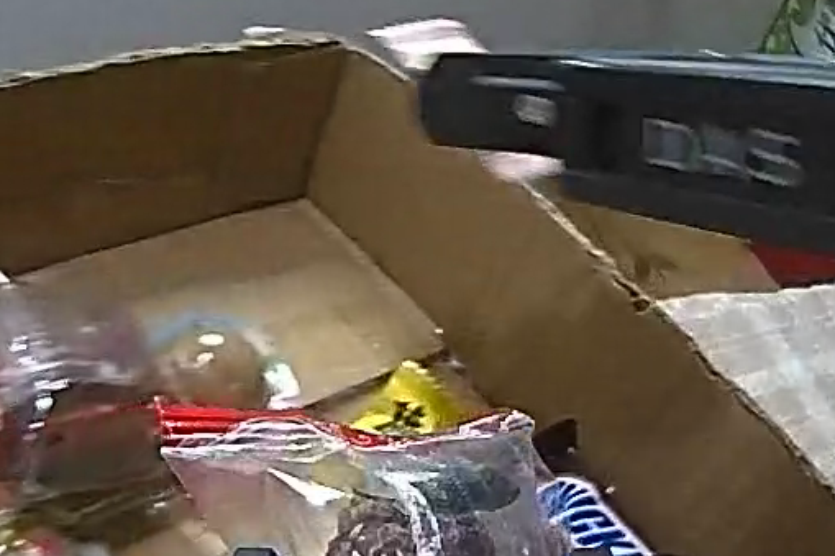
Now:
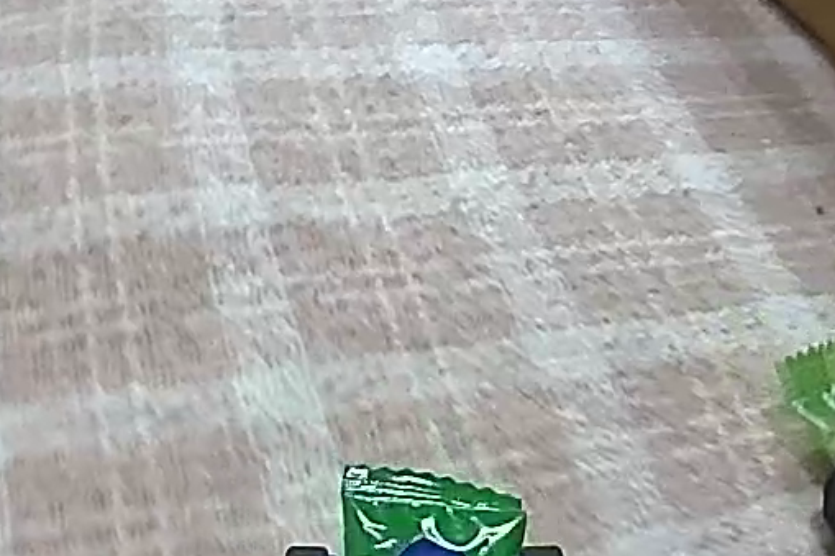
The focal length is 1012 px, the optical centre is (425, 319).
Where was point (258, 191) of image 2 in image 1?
out of view
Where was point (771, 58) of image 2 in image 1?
out of view
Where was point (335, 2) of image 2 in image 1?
out of view
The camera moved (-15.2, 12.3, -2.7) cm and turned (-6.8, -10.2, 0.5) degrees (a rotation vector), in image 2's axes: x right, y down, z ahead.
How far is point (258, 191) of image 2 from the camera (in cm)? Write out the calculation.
In image 1: out of view, so can't triangulate
Estimated depth ≈ 17.5 cm
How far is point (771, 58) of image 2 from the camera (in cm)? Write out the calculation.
In image 1: out of view, so can't triangulate
Estimated depth ≈ 23.2 cm
